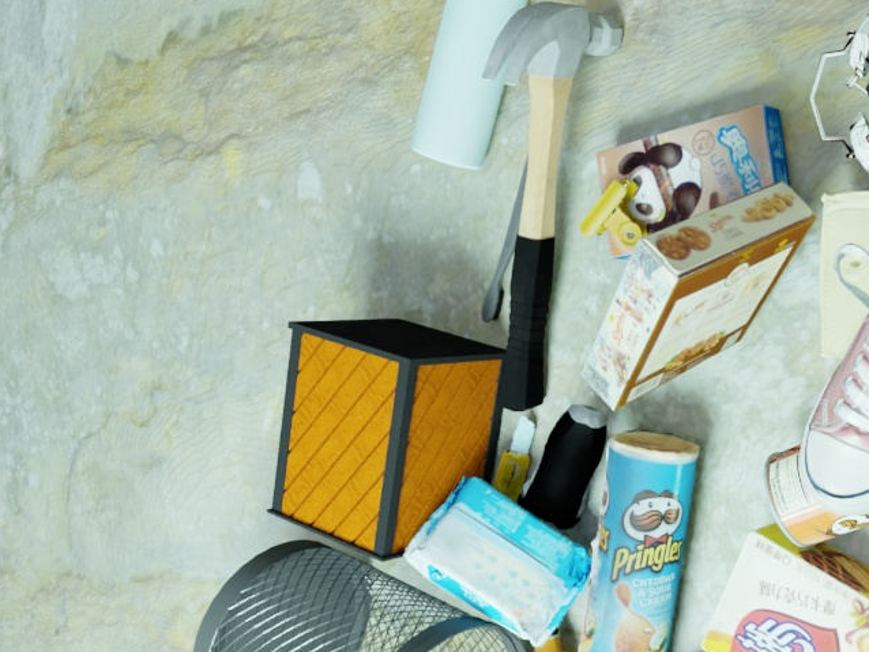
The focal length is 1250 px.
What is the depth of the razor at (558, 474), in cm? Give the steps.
Edges: (594, 408), (544, 520)
Real span parallel to the image plane ≈ 10.1 cm
Span in pixels = √((594 - 544)² + (520 - 408)²) = 123 px
Depth = focal length × real span / span in pixels = 1250 × 10.1 / 123 = 102.6 cm
